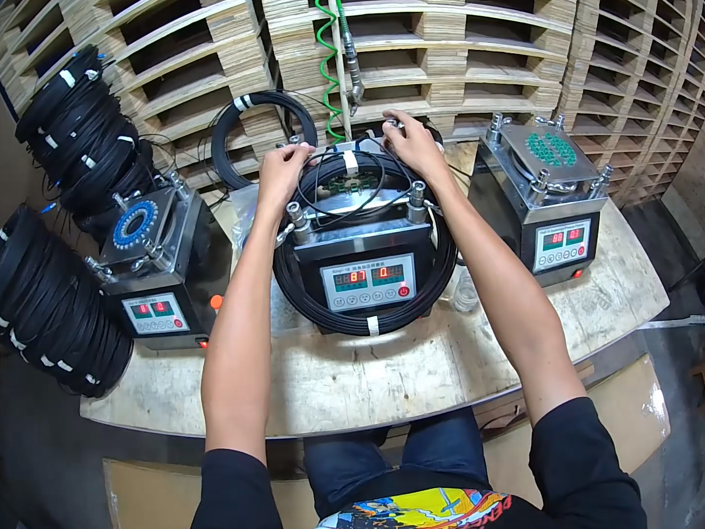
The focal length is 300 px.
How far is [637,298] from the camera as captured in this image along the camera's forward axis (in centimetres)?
50.7

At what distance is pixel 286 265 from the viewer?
452 mm

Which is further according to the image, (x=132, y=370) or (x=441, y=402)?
(x=132, y=370)

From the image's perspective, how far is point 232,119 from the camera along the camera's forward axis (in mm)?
770

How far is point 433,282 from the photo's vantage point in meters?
0.469

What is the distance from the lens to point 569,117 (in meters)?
0.879

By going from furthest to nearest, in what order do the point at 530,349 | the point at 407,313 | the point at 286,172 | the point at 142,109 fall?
the point at 142,109 > the point at 407,313 > the point at 286,172 > the point at 530,349

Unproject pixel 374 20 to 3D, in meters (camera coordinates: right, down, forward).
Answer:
(0.078, -0.915, 0.849)

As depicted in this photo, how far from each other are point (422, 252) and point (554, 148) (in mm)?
333

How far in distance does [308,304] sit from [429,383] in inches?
10.88

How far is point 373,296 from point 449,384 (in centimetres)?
22.9

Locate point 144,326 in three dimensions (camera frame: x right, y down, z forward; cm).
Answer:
(-43.3, 13.5, 50.7)

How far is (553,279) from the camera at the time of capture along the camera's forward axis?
0.571 meters

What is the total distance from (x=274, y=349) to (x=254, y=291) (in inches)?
11.75

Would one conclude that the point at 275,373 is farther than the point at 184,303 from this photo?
Yes

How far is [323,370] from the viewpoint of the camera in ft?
1.845

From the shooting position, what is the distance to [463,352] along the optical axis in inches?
21.57

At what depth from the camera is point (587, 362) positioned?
1048 mm

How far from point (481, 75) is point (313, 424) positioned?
1.075 m

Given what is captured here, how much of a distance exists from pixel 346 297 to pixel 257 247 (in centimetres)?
19.7

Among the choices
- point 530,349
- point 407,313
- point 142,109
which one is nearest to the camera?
point 530,349

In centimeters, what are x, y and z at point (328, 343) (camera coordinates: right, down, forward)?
(-4.8, 16.0, 59.0)
